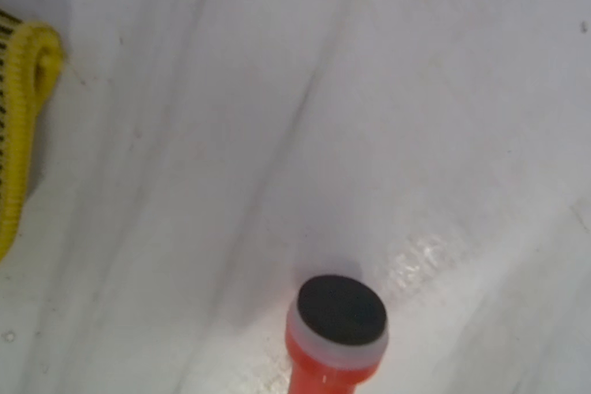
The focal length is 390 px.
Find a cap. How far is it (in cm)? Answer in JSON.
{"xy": [338, 312], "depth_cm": 10.1}
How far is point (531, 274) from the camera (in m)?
0.117
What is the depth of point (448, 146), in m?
0.107
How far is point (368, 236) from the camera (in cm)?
11.2
